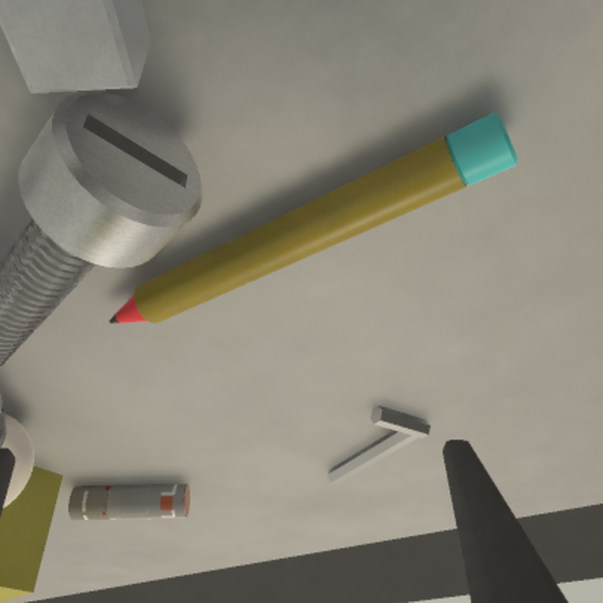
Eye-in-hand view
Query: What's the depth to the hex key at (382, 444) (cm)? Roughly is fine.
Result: About 29 cm.
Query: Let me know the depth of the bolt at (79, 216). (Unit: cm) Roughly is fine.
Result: About 12 cm.
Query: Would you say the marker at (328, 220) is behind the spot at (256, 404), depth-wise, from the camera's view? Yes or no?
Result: No.
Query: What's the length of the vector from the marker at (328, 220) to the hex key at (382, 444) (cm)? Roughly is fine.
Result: About 16 cm.
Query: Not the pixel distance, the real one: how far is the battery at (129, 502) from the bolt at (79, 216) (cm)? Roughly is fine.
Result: About 24 cm.
